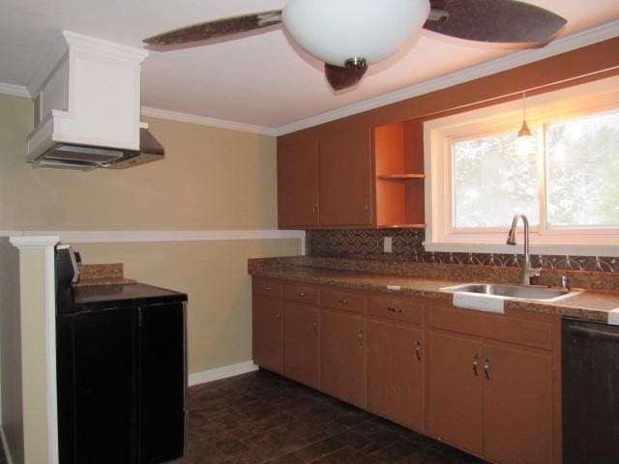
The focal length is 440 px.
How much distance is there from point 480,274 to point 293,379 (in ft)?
5.37

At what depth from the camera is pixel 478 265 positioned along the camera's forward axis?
2875 mm

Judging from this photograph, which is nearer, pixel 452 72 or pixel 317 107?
pixel 452 72

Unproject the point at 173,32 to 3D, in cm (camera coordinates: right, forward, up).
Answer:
(-39, 128, 58)

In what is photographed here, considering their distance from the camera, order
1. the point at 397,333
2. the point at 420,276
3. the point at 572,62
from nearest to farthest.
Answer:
the point at 572,62
the point at 397,333
the point at 420,276

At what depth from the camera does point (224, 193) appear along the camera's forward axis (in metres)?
3.81

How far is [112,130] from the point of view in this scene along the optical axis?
2.31 meters

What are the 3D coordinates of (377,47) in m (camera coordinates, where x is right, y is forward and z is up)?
(0.16, 1.02, 0.42)

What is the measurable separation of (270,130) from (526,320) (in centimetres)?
283

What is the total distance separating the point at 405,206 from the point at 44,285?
7.98ft

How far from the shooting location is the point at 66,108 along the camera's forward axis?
2219 mm

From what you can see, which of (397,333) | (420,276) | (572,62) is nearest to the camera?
(572,62)

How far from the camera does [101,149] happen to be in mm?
2408

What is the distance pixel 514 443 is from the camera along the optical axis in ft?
6.91

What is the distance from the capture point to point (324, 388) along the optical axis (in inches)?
125

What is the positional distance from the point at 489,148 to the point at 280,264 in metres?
2.05

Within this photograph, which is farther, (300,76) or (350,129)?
(350,129)

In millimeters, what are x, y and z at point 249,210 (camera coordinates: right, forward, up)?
(-544, 3971, 196)

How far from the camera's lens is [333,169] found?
140 inches

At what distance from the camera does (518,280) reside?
264cm

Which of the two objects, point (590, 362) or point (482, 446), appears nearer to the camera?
point (590, 362)

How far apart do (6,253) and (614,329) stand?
298cm

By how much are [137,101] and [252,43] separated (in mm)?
704
